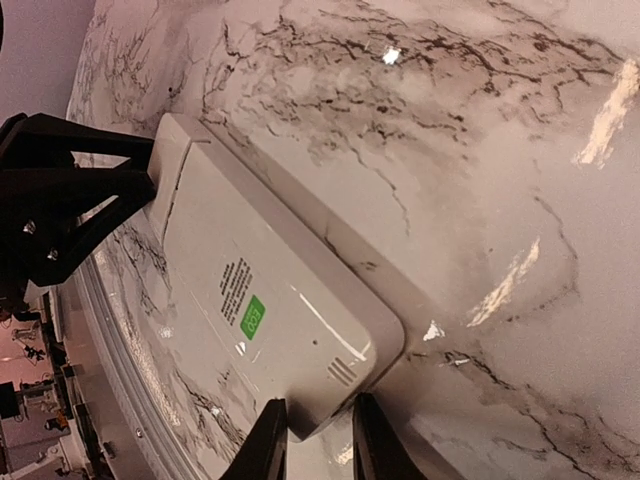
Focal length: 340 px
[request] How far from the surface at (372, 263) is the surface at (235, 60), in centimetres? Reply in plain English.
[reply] Estimated: 10.3 cm.
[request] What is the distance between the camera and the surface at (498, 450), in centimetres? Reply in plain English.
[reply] Depth: 6.8 cm.
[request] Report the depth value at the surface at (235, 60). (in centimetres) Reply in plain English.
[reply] Maybe 13.1 cm.
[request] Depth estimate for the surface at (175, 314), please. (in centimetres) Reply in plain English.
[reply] 17.9 cm from the camera.
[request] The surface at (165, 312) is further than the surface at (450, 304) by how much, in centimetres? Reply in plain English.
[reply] by 11.2 cm
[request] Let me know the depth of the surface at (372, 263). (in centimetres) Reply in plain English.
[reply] It's about 9.3 cm away.
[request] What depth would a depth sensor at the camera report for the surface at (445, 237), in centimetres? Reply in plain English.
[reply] 7.8 cm or so.
